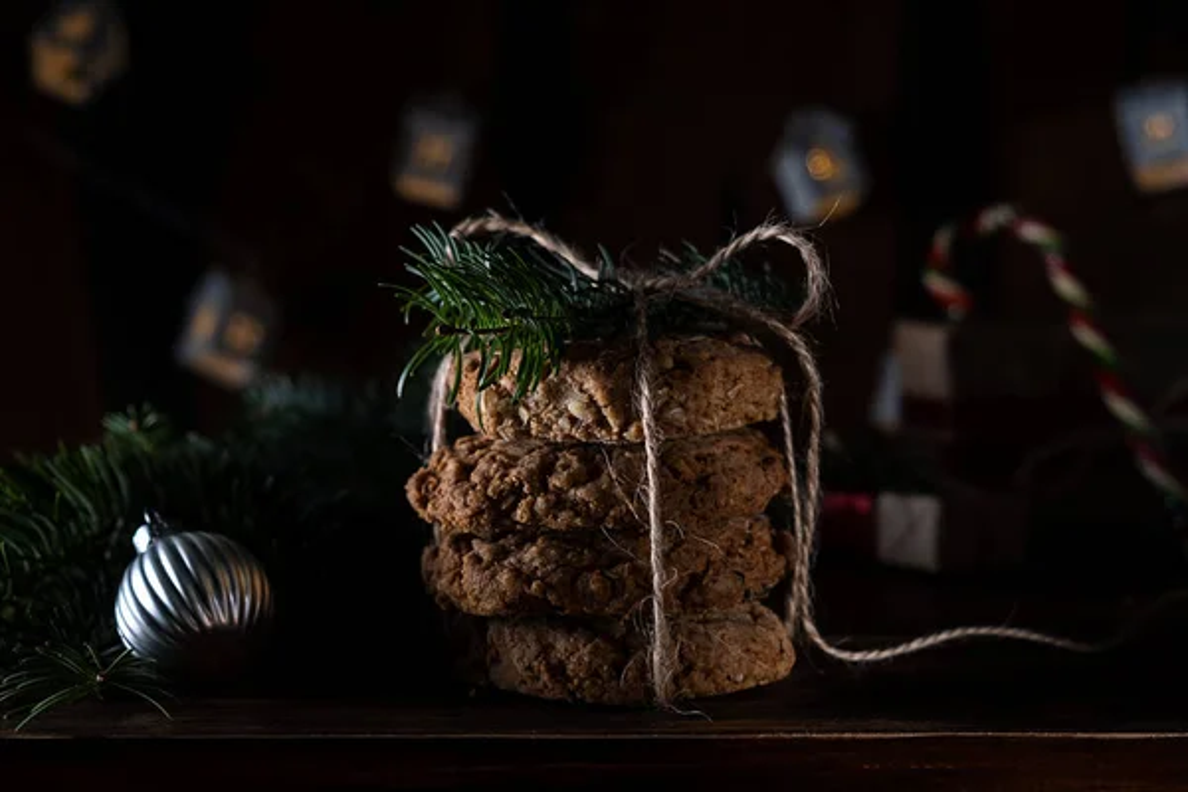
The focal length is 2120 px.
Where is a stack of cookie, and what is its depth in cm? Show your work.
Position in the image: (594, 531)
Endpoints: (440, 602), (773, 448)
Size in pixels = sqrt((773 - 440)^2 + (602 - 448)^2) = 367 px
True size: about 7.7 cm
Distance = focal length * true size / size in pixels = 2120 * 7.7 / 367 = 44.5 cm
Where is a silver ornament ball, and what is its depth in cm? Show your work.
Position in the image: (193, 602)
Endpoints: (129, 565), (262, 642)
Size in pixels = sqrt((262 - 129)^2 + (642 - 565)^2) = 154 px
True size: about 3.3 cm
Distance = focal length * true size / size in pixels = 2120 * 3.3 / 154 = 45.4 cm
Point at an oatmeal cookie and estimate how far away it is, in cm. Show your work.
Position in the image: (593, 482)
Endpoints: (406, 490), (787, 474)
Size in pixels = sqrt((787 - 406)^2 + (490 - 474)^2) = 381 px
True size: about 7.9 cm
Distance = focal length * true size / size in pixels = 2120 * 7.9 / 381 = 44.0 cm
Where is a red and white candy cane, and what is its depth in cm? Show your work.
Position in the image: (1078, 327)
Endpoints: (971, 228), (1185, 501)
Size in pixels = sqrt((1185 - 971)^2 + (501 - 228)^2) = 347 px
True size: about 10.6 cm
Distance = focal length * true size / size in pixels = 2120 * 10.6 / 347 = 64.8 cm
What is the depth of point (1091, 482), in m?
0.752
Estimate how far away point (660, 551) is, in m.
0.432
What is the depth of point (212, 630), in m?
0.450
